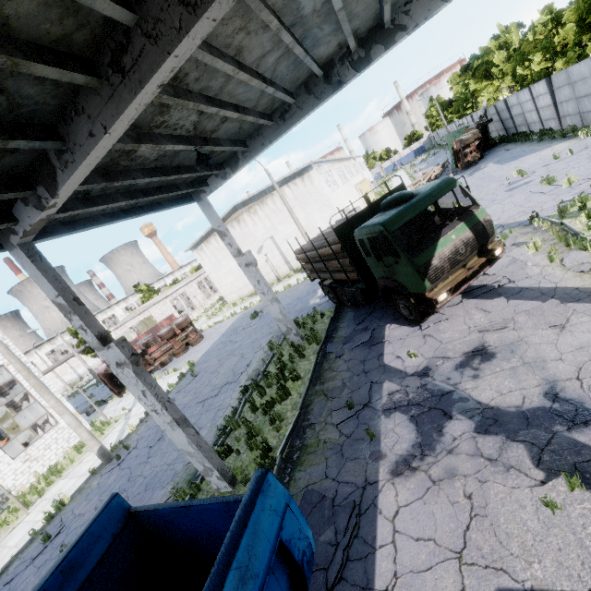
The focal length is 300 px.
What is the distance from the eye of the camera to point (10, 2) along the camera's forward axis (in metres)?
3.00

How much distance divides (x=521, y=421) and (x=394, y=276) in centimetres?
472

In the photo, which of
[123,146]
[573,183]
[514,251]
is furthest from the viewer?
[573,183]

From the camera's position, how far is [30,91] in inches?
156

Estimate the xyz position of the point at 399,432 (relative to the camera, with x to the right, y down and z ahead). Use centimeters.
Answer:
(227, 299, 645)

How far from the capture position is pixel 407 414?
6766mm

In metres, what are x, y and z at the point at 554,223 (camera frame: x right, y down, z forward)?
(9.18, -2.57, 10.48)

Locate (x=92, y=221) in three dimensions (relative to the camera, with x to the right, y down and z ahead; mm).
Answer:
(-5638, -2068, 8219)

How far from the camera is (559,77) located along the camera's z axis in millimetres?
19422

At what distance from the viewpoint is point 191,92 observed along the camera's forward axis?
6.14m

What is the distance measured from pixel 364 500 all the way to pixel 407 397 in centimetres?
257

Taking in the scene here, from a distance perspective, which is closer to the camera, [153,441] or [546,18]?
[153,441]

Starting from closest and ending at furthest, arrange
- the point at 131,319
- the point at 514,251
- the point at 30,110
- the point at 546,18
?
the point at 30,110, the point at 514,251, the point at 546,18, the point at 131,319

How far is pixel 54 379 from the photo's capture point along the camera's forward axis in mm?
54250

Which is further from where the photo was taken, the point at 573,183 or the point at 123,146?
the point at 573,183

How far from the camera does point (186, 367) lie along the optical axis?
21.2 metres

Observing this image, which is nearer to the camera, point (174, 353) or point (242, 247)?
point (174, 353)

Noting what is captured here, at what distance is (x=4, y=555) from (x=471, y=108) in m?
62.3

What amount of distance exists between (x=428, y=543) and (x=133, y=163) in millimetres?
9592

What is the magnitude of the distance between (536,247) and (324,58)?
29.1 ft

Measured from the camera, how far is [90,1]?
3.18m

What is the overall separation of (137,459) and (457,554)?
42.2 ft

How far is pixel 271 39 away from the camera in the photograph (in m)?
6.43
